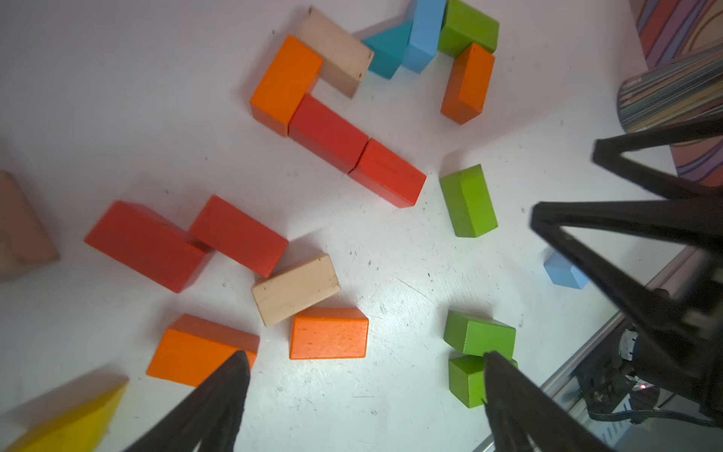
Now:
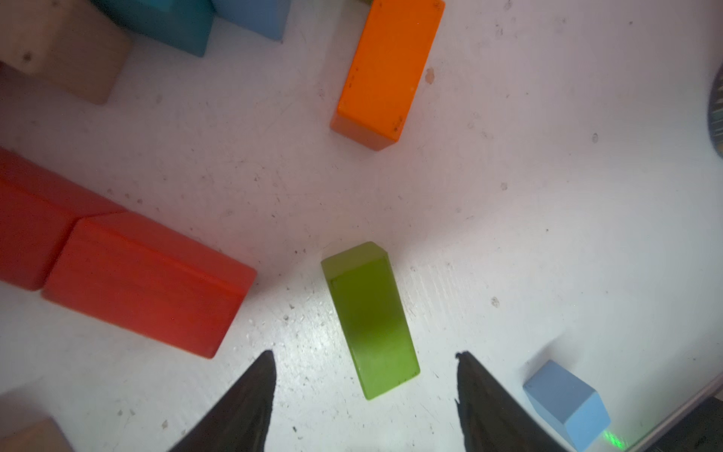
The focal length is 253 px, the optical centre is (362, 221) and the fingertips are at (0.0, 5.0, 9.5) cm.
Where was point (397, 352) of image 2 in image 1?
[487, 213]
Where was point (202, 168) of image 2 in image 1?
[389, 129]
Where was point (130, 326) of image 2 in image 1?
[387, 184]
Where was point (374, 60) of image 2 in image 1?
[470, 79]
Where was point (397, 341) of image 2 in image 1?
[487, 207]
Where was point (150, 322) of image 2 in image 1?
[391, 185]
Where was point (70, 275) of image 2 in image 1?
[368, 161]
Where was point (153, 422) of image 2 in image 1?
[364, 260]
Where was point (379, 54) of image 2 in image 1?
[472, 76]
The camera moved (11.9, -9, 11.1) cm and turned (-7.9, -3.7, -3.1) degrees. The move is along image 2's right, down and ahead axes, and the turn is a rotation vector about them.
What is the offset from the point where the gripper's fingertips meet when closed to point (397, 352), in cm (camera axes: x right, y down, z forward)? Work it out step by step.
In image 1: (487, 213)
Lens distortion: small
Without the rotation = (487, 213) rotated by (7.9, 3.7, 3.1) degrees = (511, 184)
Parallax in y = 184 - 352 = -168 px
Pixels from centre = 184 - 221 = -37 px
Depth = (focal length * move down - pixels from centre * move ahead) / parallax = (253 * (-9) - (-37) * 11.1) / (-168) = (-2277 - (-410.7)) / (-168) = -1866.3 / (-168) = 11.1 cm
Right of the camera: about 1.5 cm
Down from the camera: about 5.4 cm
Offset = (right, down, depth) - fingertips = (1.5, 5.4, 11.1) - (0.0, 5.0, 9.5) = (1.5, 0.4, 1.6) cm
Between the fingers? maybe
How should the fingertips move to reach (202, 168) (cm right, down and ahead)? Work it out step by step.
In image 1: (389, 129)
Lens distortion: small
Without the rotation = (389, 129) rotated by (7.9, 3.7, 3.1) degrees = (414, 88)
Parallax in x = 414 - 202 = 212 px
Pixels from centre = 414 - 362 = 52 px
Depth = (focal length * move right - pixels from centre * move ahead) / parallax = (253 * 11.9 - 52 * 11.1) / 212 = (3010.7 - 577.2) / 212 = 2433.5 / 212 = 11.5 cm
Right of the camera: about -7.3 cm
Down from the camera: about -2.2 cm
Offset = (right, down, depth) - fingertips = (-7.3, -2.2, 11.5) - (0.0, 5.0, 9.5) = (-7.3, -7.2, 2.0) cm
Between the fingers? no
